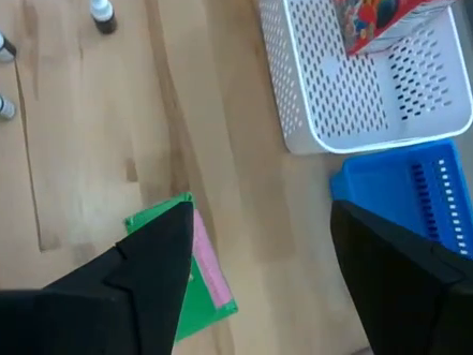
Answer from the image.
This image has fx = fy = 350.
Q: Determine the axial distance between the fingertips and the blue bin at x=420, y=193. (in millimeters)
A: 223
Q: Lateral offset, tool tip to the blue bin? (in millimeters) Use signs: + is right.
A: +175
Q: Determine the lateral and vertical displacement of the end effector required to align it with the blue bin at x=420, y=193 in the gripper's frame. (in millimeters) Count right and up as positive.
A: (+175, -101)
